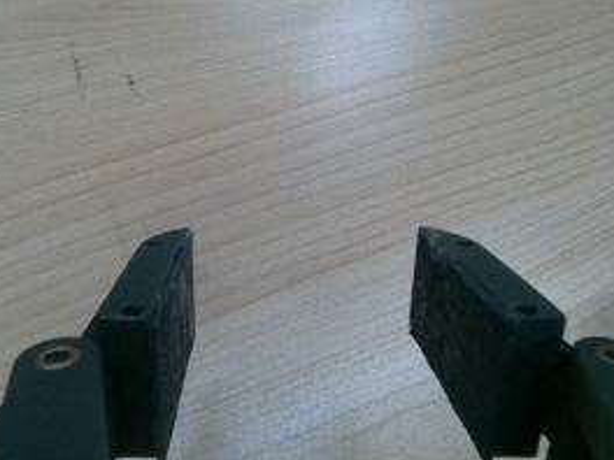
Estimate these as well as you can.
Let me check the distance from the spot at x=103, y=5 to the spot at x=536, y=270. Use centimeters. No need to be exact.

Between the spot at x=103, y=5 and the spot at x=536, y=270, the distance is 23 centimeters.

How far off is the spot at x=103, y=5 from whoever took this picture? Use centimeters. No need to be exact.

The distance between the lens and the spot at x=103, y=5 is 24 centimeters.

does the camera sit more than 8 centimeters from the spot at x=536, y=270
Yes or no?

yes

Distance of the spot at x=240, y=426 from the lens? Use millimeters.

Along the camera's viewing axis, the spot at x=240, y=426 is 136 millimeters out.

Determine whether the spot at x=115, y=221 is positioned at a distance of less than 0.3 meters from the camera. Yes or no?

yes

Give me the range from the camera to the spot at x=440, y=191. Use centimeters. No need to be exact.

The range from the camera to the spot at x=440, y=191 is 19 centimeters.

